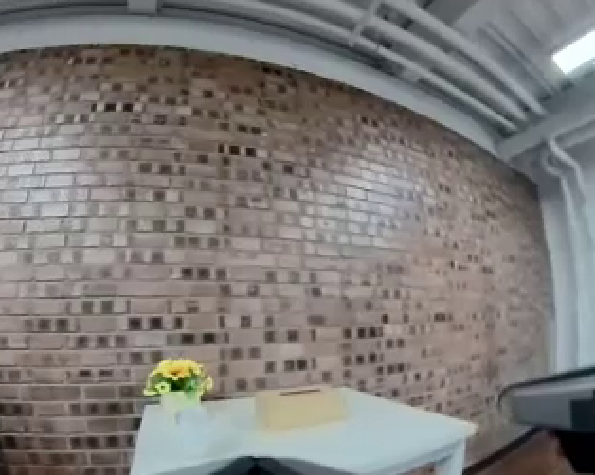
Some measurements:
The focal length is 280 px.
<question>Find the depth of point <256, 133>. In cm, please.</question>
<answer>That's 123.2 cm.</answer>
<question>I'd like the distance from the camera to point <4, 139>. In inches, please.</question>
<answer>30.6 in.</answer>
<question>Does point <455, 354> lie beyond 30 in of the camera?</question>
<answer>yes</answer>
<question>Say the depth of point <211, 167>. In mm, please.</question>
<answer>About 1094 mm.</answer>
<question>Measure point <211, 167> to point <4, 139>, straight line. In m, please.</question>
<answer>~0.831 m</answer>
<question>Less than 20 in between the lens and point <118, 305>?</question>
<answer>no</answer>
